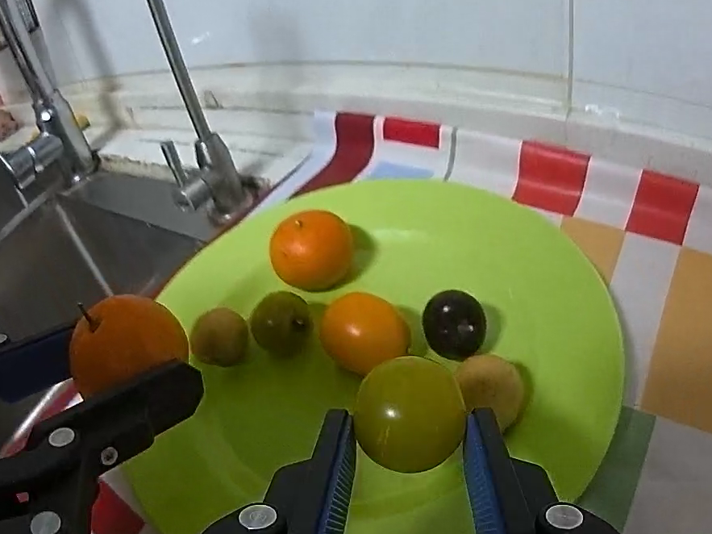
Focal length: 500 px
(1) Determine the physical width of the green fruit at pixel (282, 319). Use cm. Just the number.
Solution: 2.6
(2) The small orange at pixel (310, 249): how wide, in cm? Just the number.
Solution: 4.0
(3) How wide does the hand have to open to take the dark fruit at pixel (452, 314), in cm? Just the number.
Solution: 2.5
